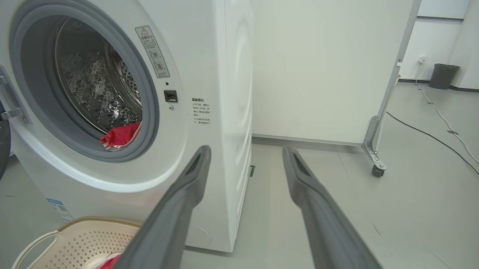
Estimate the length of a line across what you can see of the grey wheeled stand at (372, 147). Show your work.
Physical size: about 25.1 cm
Opposite edges: (369, 123), (376, 176)
Apparent size = sqrt((376 - 369)^2 + (176 - 123)^2) = 53 px
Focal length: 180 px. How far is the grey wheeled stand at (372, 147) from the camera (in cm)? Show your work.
Distance = focal length * physical size / apparent size = 180 * 25.1 / 53 = 85.2 cm
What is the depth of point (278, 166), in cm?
88.1
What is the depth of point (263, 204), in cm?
68.4
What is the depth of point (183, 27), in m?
0.245
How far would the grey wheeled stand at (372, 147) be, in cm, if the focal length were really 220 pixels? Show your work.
Distance = focal length * physical size / apparent size = 220 * 25.1 / 53 = 104.2 cm
